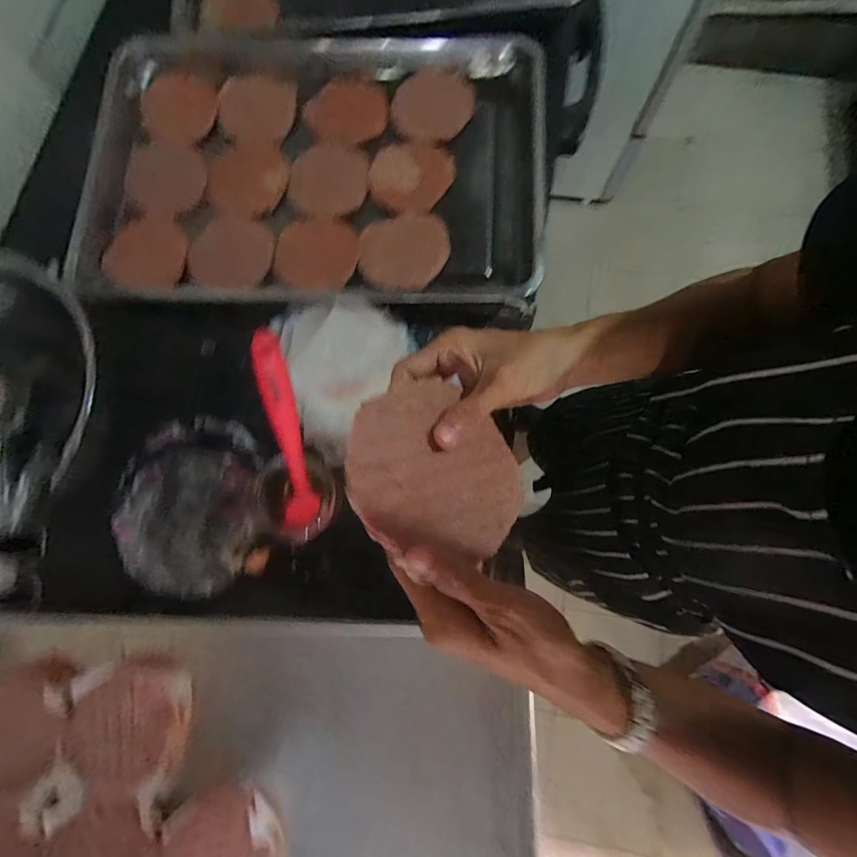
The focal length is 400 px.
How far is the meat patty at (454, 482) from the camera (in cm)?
23.7
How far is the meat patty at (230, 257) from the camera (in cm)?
52.7
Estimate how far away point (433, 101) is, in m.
0.534
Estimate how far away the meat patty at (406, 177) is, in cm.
52.1
